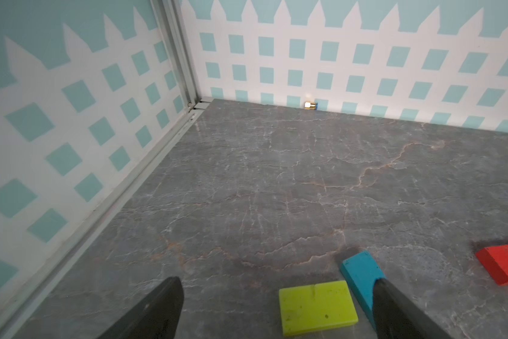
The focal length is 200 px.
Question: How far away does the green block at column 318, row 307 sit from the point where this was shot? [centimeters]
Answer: 16.4

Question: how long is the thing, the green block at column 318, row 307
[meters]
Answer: 0.059

